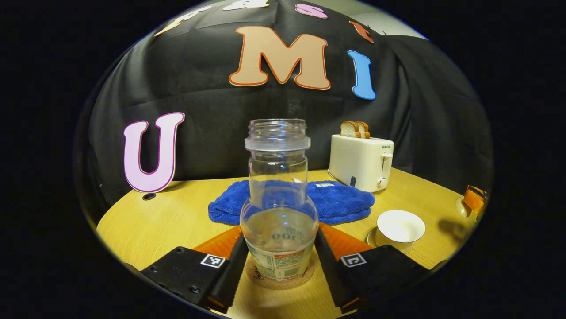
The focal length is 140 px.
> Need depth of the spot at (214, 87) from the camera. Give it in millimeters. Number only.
327
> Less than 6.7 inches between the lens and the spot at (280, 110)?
No
